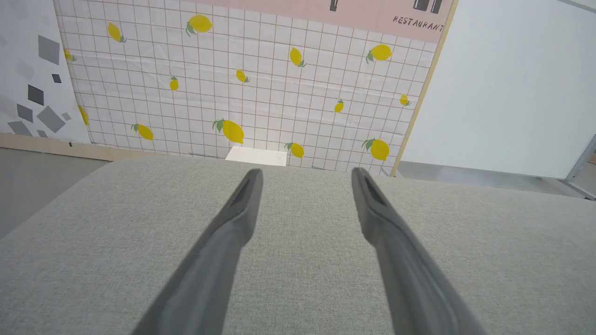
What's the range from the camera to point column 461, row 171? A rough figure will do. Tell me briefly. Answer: The camera is separated from point column 461, row 171 by 119 cm.
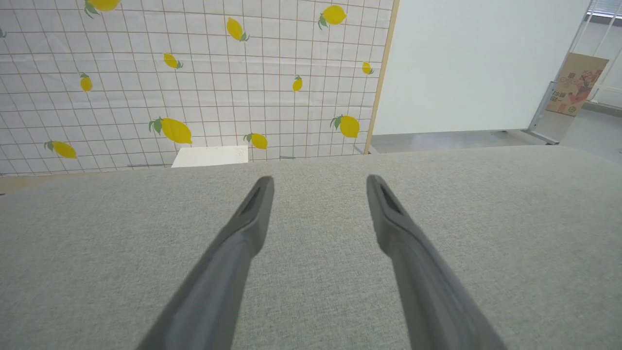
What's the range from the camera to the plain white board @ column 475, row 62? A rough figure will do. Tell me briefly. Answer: The camera is separated from the plain white board @ column 475, row 62 by 107 cm.
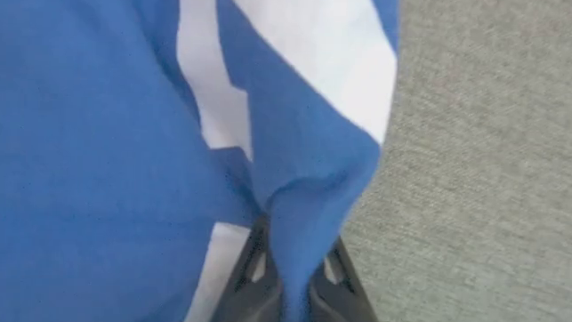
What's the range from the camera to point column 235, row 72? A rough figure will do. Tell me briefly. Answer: The camera is separated from point column 235, row 72 by 10 cm.
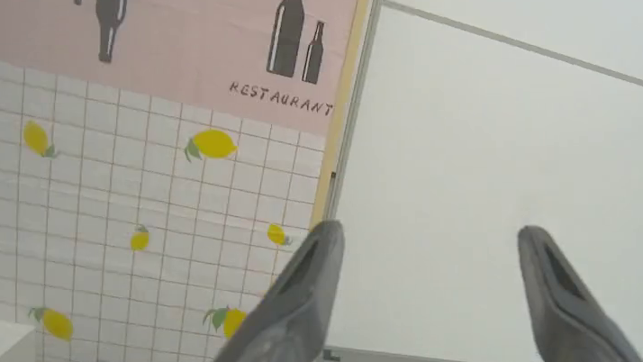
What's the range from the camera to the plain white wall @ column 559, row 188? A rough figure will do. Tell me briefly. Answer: The camera is separated from the plain white wall @ column 559, row 188 by 98 cm.
